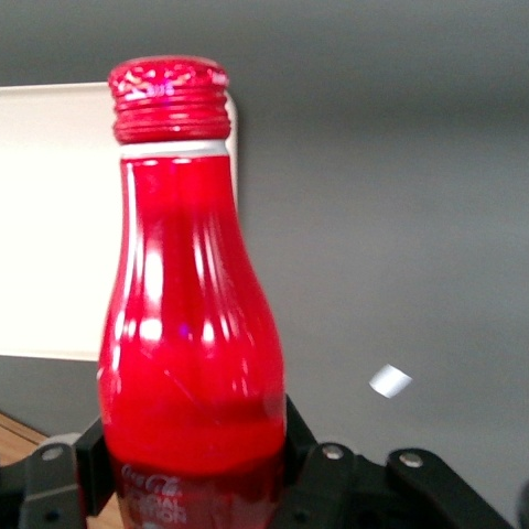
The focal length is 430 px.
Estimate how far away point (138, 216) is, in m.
0.107
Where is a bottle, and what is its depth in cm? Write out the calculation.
Location: (191, 374)
Opposite edges: (112, 292), (262, 292)
Span in the image = 262 - 112 = 150 px
Actual span ~ 3.9 cm
Distance = focal length * actual span / span in the image = 430 * 3.9 / 150 = 11.2 cm
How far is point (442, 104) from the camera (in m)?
0.359
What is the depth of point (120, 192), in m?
0.408
